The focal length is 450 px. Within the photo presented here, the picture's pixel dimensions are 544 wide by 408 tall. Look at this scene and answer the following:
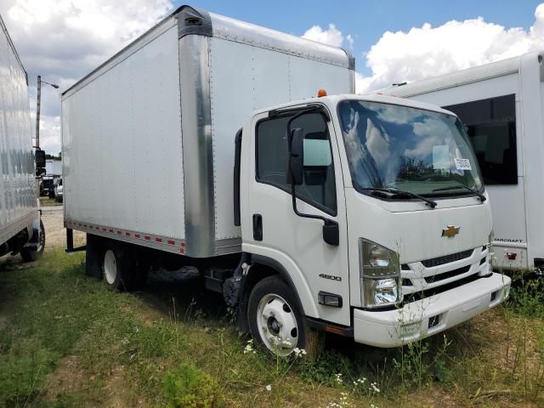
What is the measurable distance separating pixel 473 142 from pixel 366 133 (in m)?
2.93

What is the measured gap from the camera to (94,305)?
6375 mm

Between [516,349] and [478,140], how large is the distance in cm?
273

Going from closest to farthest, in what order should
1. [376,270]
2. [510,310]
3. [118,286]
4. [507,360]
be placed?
[376,270] < [507,360] < [510,310] < [118,286]

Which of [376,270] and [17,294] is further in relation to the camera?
[17,294]

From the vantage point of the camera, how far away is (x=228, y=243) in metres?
4.84

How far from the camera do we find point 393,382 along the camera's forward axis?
3.78 m

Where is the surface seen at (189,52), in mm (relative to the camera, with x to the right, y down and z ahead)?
(-845, -1563, 4609)

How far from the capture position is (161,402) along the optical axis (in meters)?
3.61

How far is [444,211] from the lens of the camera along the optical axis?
12.4 ft

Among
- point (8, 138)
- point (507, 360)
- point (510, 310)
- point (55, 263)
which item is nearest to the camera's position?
point (507, 360)

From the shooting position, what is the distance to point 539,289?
5641mm

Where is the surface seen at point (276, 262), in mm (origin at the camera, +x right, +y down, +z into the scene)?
(44, 542, 4164)

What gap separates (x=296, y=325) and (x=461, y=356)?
5.35 ft

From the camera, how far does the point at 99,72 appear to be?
22.7 feet

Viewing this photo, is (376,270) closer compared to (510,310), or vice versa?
(376,270)

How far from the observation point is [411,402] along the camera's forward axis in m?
3.43

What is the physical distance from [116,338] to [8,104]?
12.3 ft

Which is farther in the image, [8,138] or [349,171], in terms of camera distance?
[8,138]

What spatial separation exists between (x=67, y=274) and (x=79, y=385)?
5.16 m

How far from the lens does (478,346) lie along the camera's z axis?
4.48m

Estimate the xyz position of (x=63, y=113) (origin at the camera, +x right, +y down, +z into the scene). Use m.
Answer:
(-4.09, -1.78, 8.77)

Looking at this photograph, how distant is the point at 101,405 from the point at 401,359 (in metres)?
2.63
